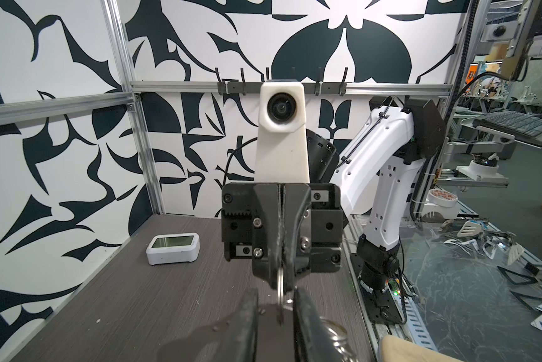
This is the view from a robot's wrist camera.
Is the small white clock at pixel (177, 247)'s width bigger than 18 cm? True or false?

False.

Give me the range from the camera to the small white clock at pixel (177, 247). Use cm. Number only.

61.2

